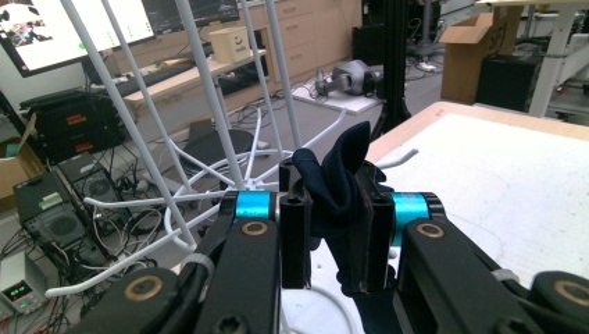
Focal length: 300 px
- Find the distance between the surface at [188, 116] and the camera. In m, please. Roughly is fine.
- About 1.9m from the camera.
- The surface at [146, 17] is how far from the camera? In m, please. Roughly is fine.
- 1.5m or so.
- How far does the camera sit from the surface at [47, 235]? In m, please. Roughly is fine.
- About 1.2m from the camera.
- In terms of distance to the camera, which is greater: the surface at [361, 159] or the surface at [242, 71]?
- the surface at [242, 71]
